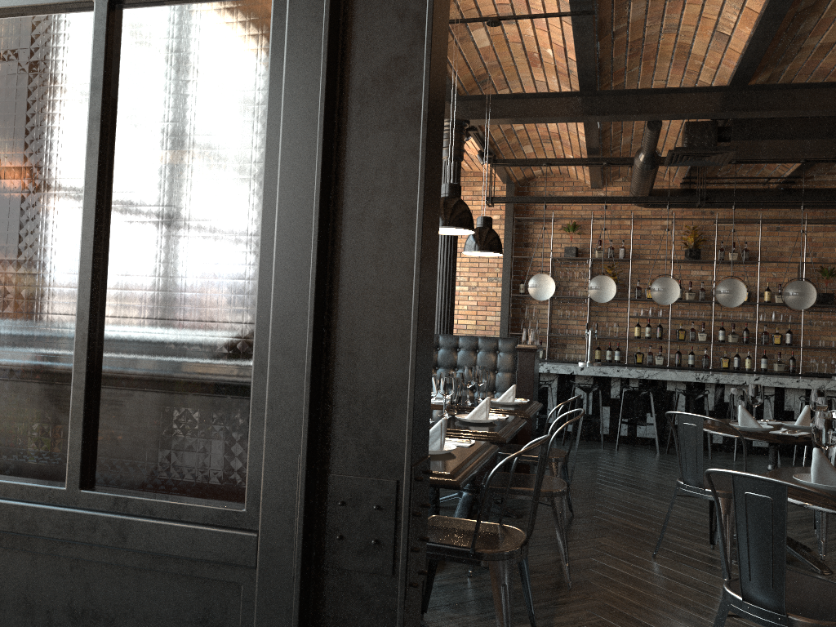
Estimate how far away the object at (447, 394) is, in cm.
406.2
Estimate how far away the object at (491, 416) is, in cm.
415.7
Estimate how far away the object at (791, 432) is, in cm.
404.0
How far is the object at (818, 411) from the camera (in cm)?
417.5
